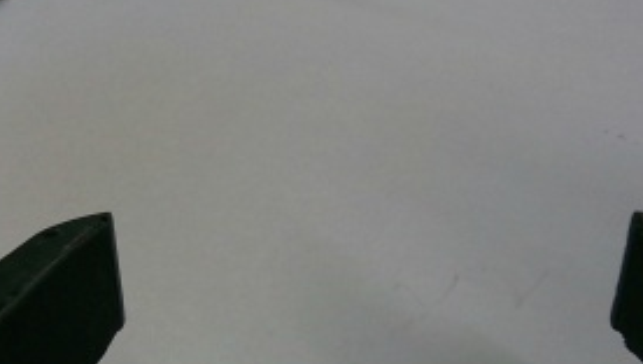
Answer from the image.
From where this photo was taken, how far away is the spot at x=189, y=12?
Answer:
308mm
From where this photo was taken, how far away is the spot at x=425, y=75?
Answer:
221mm
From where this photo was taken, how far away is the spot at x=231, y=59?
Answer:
262mm
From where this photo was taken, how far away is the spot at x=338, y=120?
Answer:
213mm
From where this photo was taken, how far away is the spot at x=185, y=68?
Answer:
267mm
